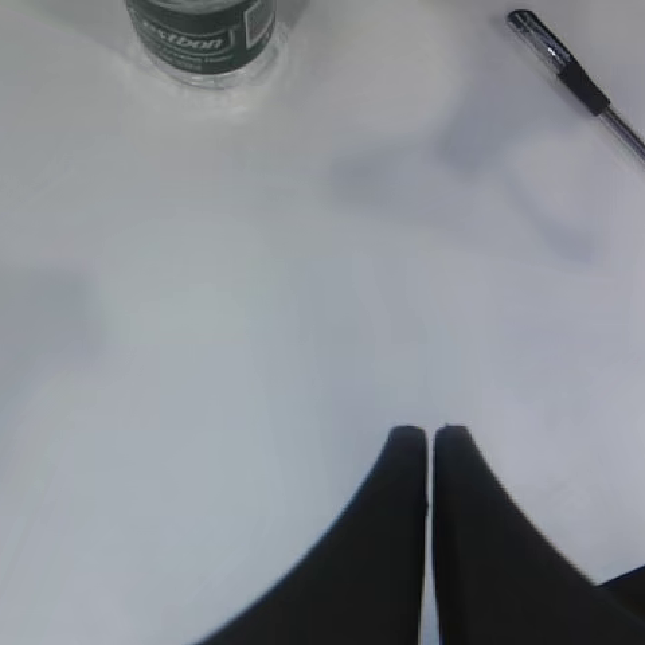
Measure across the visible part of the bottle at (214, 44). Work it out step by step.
Physical span ~ 5.3 cm
Edge pixels: (143, 44), (274, 44)
Span in pixels = 274 - 143 = 131 px
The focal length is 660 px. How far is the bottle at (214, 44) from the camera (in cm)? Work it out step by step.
Distance from the camera = focal length * physical span / span in pixels = 660 * 5.3 / 131 = 26.7 cm
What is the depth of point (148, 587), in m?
0.285
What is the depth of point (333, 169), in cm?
31.5
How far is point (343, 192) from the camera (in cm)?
31.5
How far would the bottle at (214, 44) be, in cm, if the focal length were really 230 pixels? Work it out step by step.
Distance from the camera = focal length * physical span / span in pixels = 230 * 5.3 / 131 = 9.3 cm
